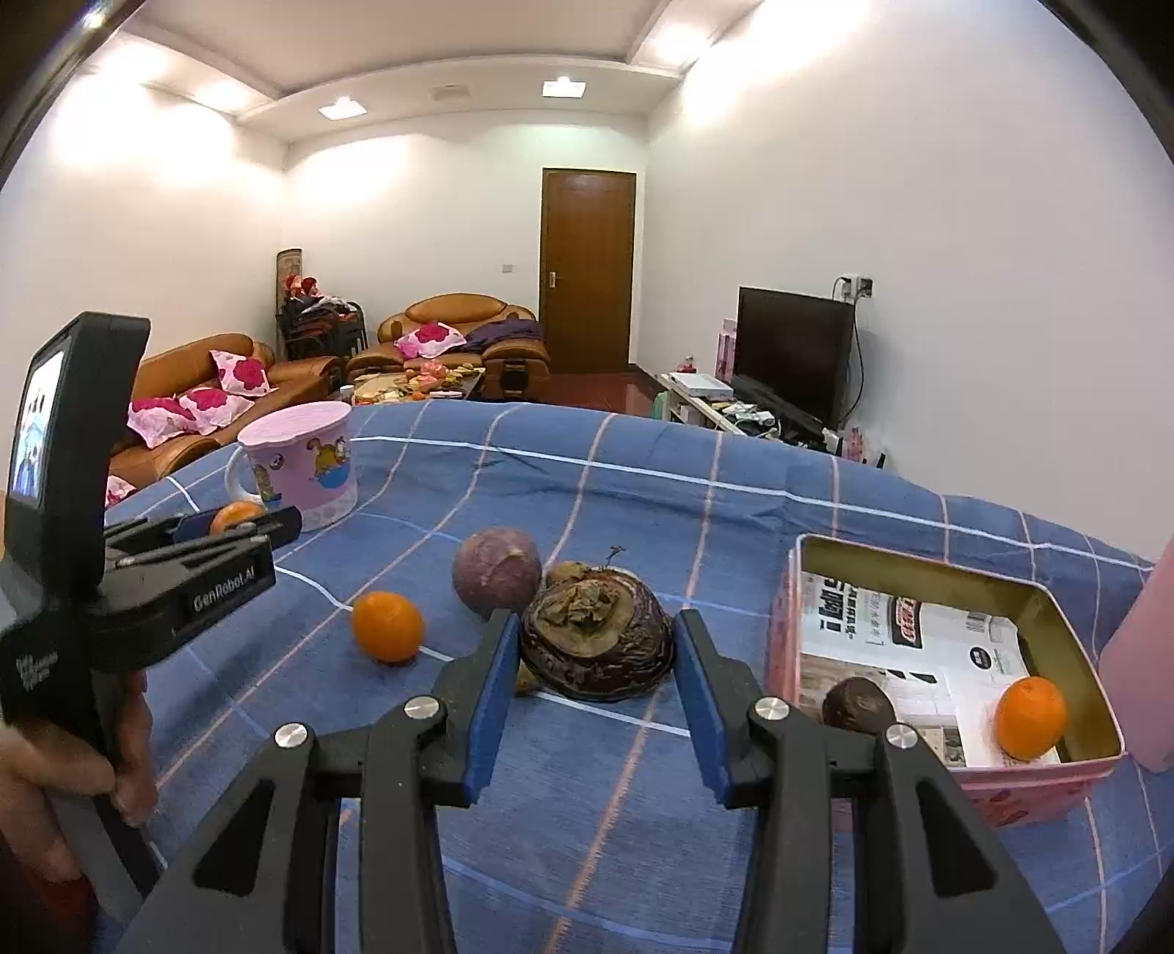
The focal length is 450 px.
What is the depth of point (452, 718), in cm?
7.4
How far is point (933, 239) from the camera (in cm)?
88.0
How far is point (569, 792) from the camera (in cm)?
14.9
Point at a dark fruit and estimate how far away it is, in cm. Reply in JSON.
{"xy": [596, 646], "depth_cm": 10.5}
